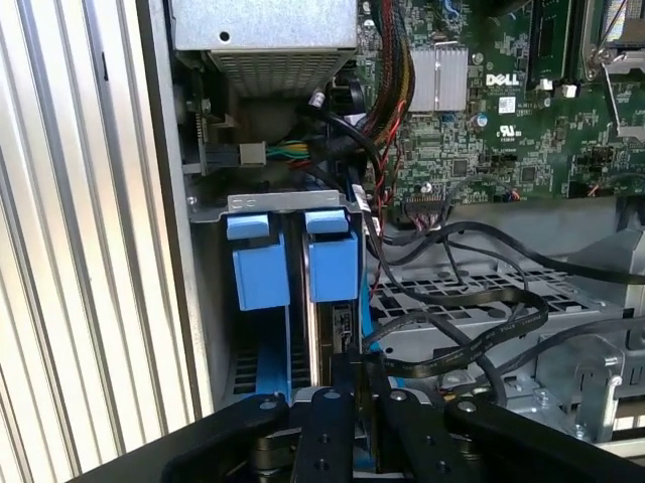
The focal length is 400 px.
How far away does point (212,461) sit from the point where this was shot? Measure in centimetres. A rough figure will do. From the lens, point (212,461) is about 9 centimetres away.
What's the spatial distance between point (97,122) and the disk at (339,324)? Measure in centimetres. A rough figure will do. The estimated distance from the disk at (339,324) to point (97,122) is 23 centimetres.
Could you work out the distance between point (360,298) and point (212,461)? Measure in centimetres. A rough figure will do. The 3D distance between point (360,298) and point (212,461) comes to 10 centimetres.
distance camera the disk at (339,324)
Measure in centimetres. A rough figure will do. The range from the camera to the disk at (339,324) is 18 centimetres.
